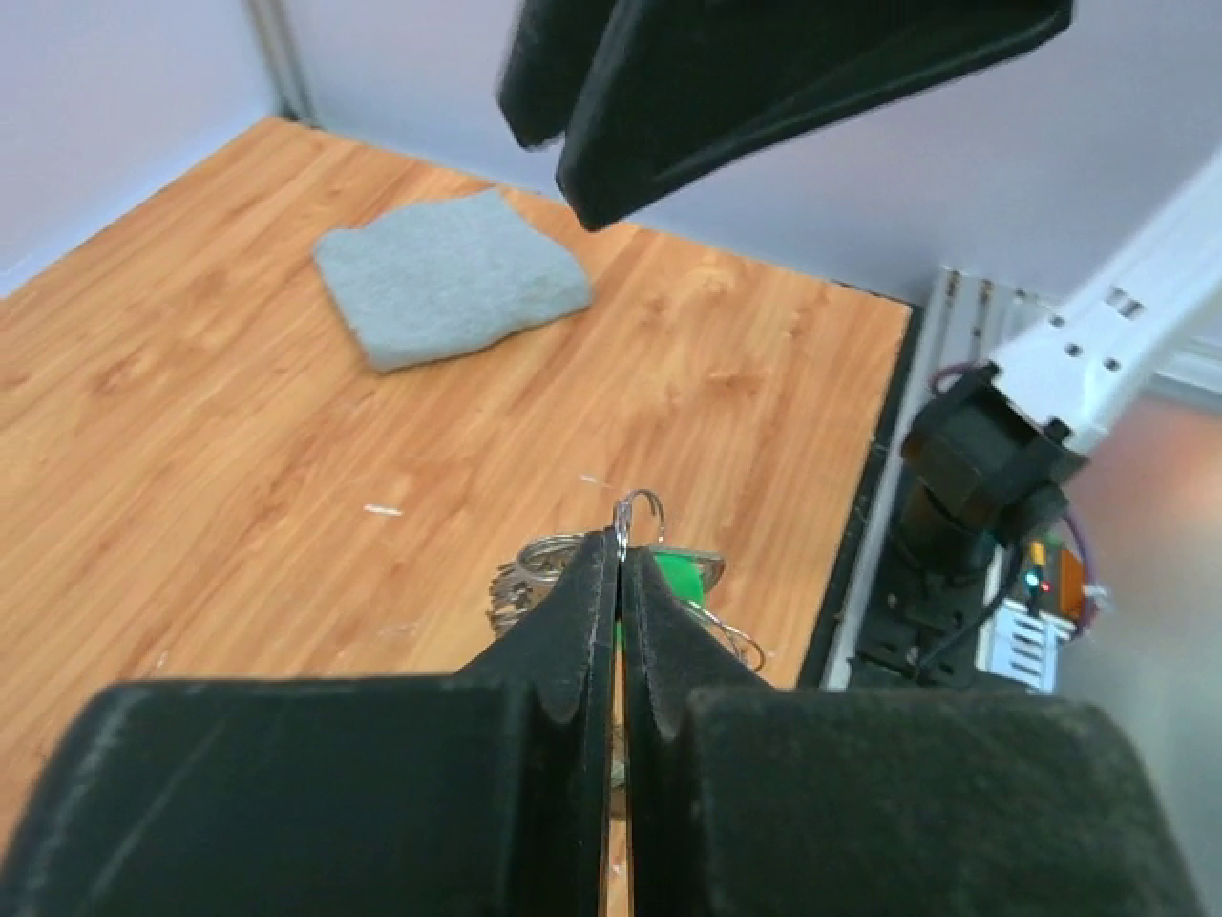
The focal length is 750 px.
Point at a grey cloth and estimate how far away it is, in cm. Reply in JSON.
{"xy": [443, 277], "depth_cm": 62.8}
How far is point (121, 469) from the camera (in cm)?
52.2
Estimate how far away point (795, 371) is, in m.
0.608
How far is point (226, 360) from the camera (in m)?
0.589
